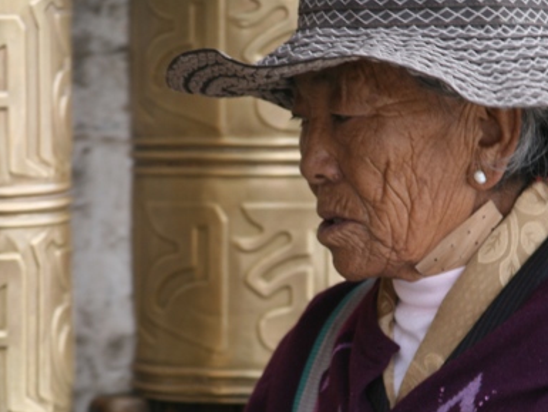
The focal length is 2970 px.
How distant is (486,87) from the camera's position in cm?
312

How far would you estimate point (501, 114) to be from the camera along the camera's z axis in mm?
3416

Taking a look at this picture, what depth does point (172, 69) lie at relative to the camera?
12.3 ft

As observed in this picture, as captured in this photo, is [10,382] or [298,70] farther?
[10,382]

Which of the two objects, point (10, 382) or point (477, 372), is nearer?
point (477, 372)

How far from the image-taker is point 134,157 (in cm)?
634

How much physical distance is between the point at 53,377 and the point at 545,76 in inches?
106

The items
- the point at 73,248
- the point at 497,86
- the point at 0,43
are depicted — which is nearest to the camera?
the point at 497,86

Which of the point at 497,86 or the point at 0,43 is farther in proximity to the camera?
the point at 0,43

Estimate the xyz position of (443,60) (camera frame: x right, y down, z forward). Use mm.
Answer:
(179, -153, 3140)

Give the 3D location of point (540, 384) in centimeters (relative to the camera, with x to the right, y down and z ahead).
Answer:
(29, 19, 318)

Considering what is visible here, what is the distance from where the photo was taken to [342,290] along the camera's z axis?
3.95m

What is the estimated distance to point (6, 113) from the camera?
544 cm

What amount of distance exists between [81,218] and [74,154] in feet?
0.46

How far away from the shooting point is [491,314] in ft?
11.0

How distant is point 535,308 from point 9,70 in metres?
2.33

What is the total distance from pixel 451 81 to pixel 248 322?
3121mm

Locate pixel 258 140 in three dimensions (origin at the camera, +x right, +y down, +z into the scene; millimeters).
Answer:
(-32, -133, 6016)

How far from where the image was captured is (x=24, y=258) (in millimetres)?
5558

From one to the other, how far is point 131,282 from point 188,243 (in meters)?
0.35

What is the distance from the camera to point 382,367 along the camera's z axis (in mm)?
3459

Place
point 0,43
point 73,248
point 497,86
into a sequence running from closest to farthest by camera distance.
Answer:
point 497,86
point 0,43
point 73,248

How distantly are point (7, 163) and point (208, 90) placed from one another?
1653 mm
